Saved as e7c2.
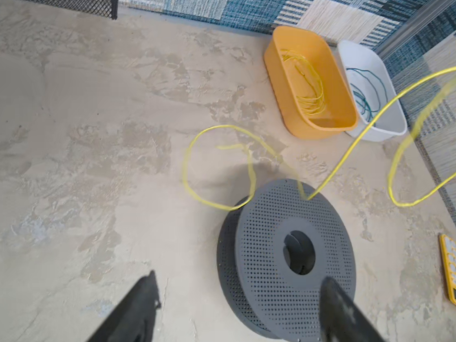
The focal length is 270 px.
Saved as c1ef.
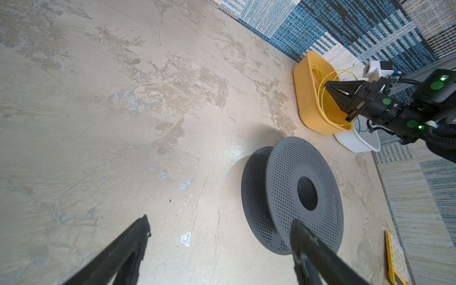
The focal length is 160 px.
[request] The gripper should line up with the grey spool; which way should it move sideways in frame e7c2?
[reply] Right.
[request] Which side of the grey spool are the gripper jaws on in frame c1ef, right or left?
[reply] Left.
